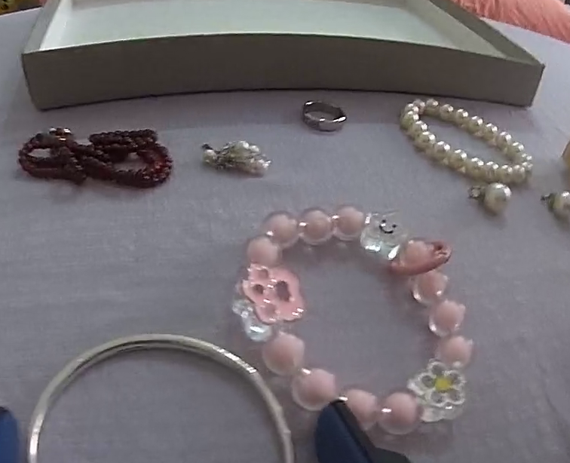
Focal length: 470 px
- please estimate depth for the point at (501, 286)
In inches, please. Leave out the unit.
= 6.7
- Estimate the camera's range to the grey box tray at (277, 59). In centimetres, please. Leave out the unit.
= 23.3
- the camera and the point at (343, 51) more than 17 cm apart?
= yes
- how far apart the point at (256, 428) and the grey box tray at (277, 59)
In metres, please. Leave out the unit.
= 0.185
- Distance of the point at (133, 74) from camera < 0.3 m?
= yes
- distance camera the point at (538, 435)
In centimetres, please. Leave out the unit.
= 12.7
